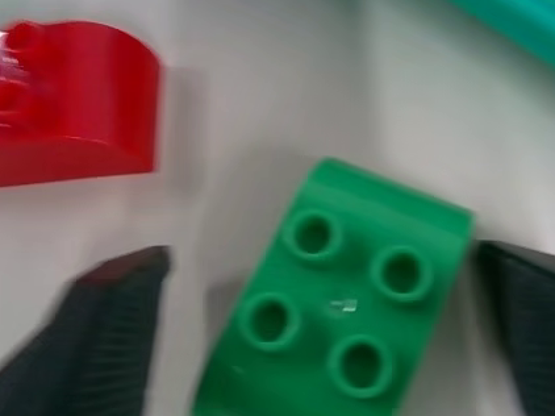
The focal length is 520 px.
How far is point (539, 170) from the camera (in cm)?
10.7
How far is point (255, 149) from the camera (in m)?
0.12
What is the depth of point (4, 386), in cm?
6.2
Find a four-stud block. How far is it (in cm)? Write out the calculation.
Position in the image: (334, 338)
Edge pixels: (241, 293), (415, 371)
Apparent size = √((415 - 241)² + (371 - 293)²) = 191 px
Actual size ≈ 3.1 cm
Depth = focal length × actual size / apparent size = 520 × 3.1 / 191 = 8.4 cm
